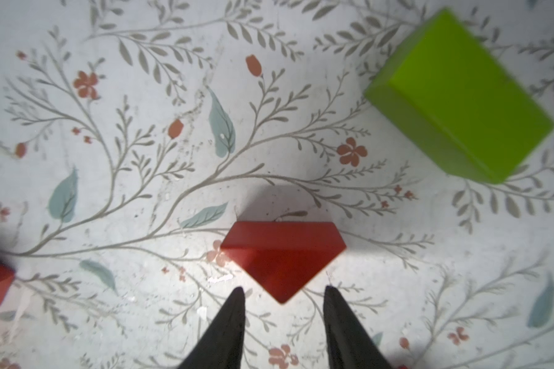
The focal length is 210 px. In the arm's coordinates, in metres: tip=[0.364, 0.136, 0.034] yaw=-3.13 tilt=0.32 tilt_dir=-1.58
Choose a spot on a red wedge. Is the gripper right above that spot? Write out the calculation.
Red wedge: pixel (282, 260)
Going straight down, the gripper lands at: (288, 299)
Error right in the picture: about -0.003 m
Error up in the picture: about 0.020 m
Picture right, in the arm's axes = (cos(yaw), sin(yaw)) = (cos(-3.13), sin(-3.13)) = (-1.000, -0.012)
Picture up, in the arm's axes = (-sin(yaw), cos(yaw)) = (0.012, -1.000)
Move = error right * picture right + error up * picture up = -0.003 * (-1.000, -0.012) + 0.020 * (0.012, -1.000) = (0.003, -0.020) m
Goal = tip + move = (0.364, 0.136) + (0.003, -0.020) = (0.367, 0.116) m
Length of the move = sqrt(0.003^2 + (-0.020)^2) = 0.02022 m
Lined up (within 0.02 m)? 0.02022 >= 0.02, so no
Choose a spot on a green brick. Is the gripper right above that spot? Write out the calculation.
Green brick: pixel (459, 95)
Going straight down, the gripper lands at: (288, 299)
Error right in the picture: about 0.065 m
Error up in the picture: about 0.083 m
Picture right, in the arm's axes = (cos(yaw), sin(yaw)) = (cos(-3.13), sin(-3.13)) = (-1.000, -0.012)
Picture up, in the arm's axes = (-sin(yaw), cos(yaw)) = (0.012, -1.000)
Move = error right * picture right + error up * picture up = 0.065 * (-1.000, -0.012) + 0.083 * (0.012, -1.000) = (-0.064, -0.084) m
Goal = tip + move = (0.364, 0.136) + (-0.064, -0.084) = (0.300, 0.052) m
Length of the move = sqrt((-0.064)^2 + (-0.084)^2) = 0.106 m
Lined up (within 0.02 m)? 0.106 >= 0.02, so no
